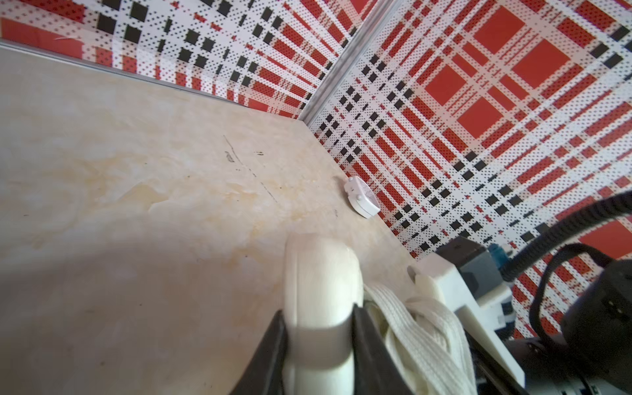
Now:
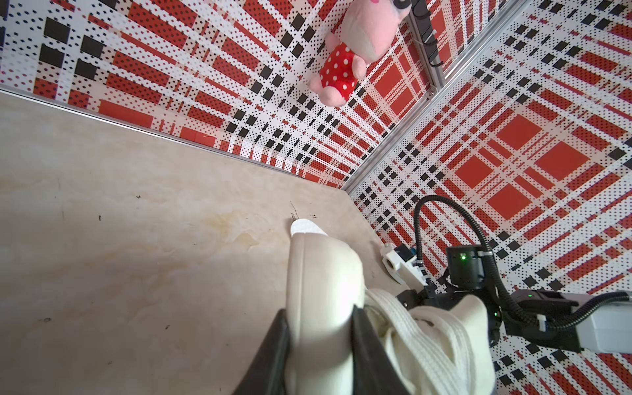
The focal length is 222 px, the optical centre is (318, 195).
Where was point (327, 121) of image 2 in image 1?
[265, 20]
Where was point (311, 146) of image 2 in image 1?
[249, 60]
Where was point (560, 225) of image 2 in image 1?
[527, 139]
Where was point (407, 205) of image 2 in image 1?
[372, 132]
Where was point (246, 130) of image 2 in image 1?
[136, 31]
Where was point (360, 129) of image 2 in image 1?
[313, 35]
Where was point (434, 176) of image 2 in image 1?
[403, 94]
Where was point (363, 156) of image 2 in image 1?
[321, 75]
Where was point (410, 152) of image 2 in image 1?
[375, 66]
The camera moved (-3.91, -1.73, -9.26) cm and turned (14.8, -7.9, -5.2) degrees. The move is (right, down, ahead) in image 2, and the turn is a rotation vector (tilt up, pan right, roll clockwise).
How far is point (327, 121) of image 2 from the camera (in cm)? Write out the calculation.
Match in image 1: (265, 20)
Lens distortion: small, but non-square pixels can throw off triangulation
Depth: about 61.8 cm
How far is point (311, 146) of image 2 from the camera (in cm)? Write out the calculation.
Match in image 1: (249, 60)
Lens distortion: small, but non-square pixels can throw off triangulation
Depth: about 65.6 cm
